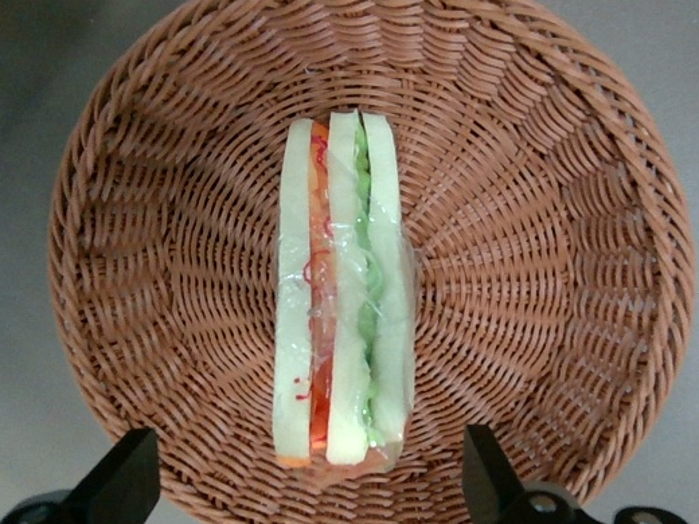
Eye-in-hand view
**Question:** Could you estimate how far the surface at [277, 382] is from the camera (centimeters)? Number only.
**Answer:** 18.0

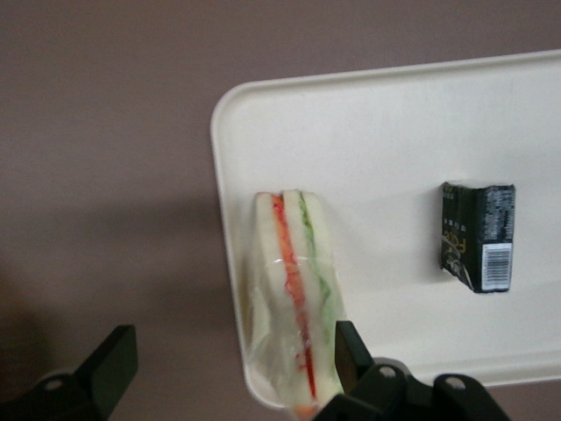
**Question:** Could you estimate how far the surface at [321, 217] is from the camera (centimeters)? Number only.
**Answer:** 25.5

